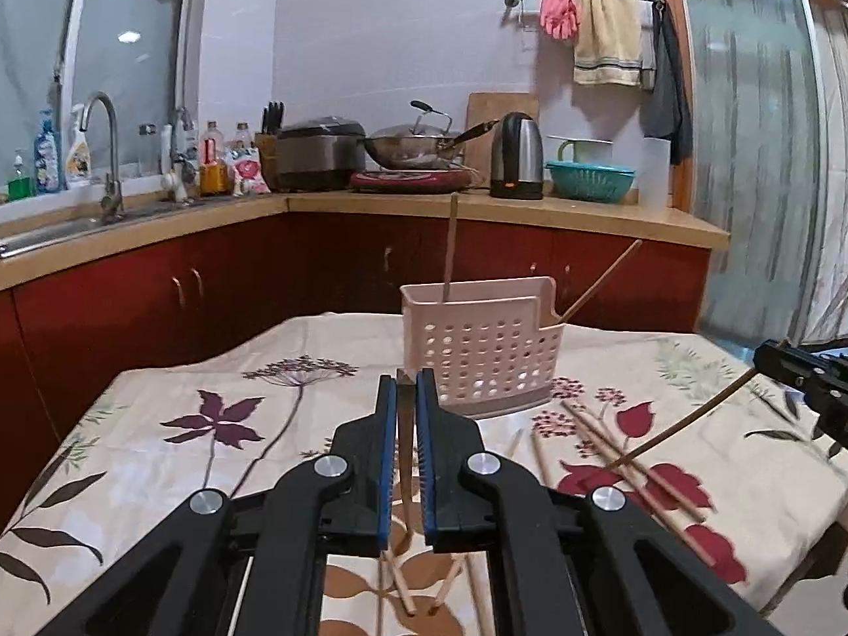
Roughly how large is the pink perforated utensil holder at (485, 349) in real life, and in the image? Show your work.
Actual span ≈ 15.7 cm
Opposite edges: (478, 281), (487, 415)
Apparent span = √((487 - 478)² + (415 - 281)²) = 134 px
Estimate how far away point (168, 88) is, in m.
1.312
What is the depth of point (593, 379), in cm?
51.2
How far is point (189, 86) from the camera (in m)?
1.308
